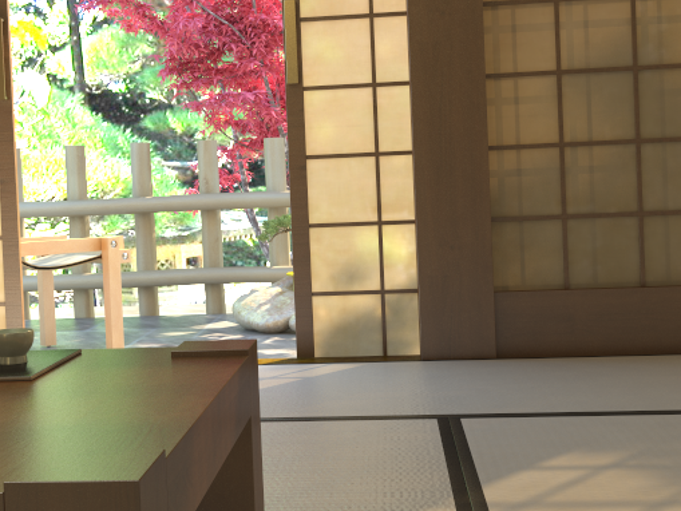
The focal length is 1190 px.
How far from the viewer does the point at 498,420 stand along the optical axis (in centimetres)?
307

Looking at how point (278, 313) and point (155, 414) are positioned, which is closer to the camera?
point (155, 414)

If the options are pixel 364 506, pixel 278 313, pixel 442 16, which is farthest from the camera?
pixel 278 313

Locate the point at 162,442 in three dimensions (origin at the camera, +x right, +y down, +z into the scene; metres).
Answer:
(-0.20, 0.20, 1.30)

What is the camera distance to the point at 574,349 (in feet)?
13.7

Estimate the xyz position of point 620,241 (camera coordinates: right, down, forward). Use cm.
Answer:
(96, -5, 419)

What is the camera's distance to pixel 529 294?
13.7ft

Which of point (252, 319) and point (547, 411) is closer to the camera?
point (547, 411)

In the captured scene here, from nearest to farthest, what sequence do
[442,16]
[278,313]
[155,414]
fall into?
[155,414]
[442,16]
[278,313]

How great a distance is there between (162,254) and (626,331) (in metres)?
6.78

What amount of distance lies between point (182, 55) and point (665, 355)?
13.8 ft

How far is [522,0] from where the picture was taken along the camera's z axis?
4.14 metres

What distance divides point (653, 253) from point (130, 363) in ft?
8.81

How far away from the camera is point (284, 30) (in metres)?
4.28

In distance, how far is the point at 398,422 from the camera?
308 centimetres

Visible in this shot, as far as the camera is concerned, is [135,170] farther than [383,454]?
Yes

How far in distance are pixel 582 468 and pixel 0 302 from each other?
258 cm

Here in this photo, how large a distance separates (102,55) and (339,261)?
6.52 m

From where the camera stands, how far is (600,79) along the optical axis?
416 cm

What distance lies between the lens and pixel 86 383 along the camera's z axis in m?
1.72

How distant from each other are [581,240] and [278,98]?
4294 mm

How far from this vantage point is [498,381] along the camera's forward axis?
144 inches

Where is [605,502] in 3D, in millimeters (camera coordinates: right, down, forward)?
(491, 460, 2284)
